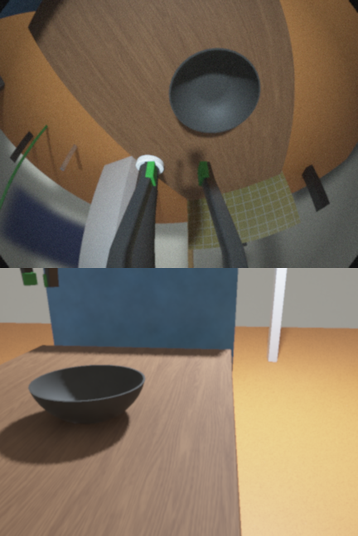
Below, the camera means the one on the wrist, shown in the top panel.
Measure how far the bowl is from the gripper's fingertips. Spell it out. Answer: nineteen centimetres
